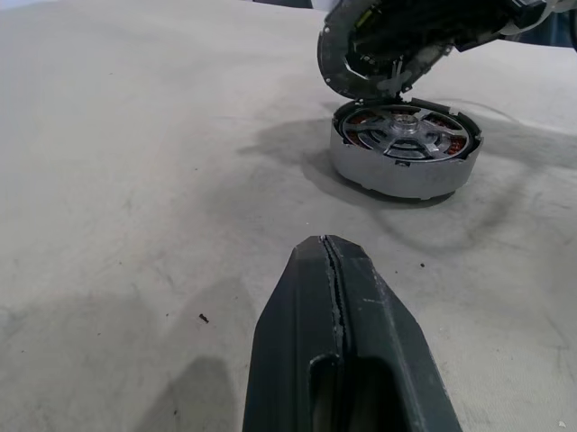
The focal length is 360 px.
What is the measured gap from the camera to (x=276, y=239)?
0.168 m

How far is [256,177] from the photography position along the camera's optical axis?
0.683 ft

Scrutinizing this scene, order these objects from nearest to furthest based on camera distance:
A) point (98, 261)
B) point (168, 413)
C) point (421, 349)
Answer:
point (421, 349) < point (168, 413) < point (98, 261)

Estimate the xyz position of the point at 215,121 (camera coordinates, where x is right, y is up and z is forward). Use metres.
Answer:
(-0.053, 0.070, 0.259)

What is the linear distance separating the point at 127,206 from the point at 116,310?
0.065 m

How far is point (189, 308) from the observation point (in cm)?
13.7

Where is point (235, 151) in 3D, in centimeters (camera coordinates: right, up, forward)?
(-3.4, 4.3, 22.9)

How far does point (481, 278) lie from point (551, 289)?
1.17 inches

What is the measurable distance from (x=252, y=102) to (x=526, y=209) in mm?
206

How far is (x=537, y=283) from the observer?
0.156 m

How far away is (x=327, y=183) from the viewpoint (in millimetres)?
204

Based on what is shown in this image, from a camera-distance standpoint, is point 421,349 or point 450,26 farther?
point 450,26

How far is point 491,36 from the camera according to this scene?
183 mm

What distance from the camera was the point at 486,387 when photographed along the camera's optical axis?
4.67 inches

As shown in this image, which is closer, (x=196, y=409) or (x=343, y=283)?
(x=343, y=283)

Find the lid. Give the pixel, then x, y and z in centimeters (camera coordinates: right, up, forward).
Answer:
(333,67), at (2.6, 8.8, 20.5)

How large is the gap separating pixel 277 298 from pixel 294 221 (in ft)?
0.339

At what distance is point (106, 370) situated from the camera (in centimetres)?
12.0
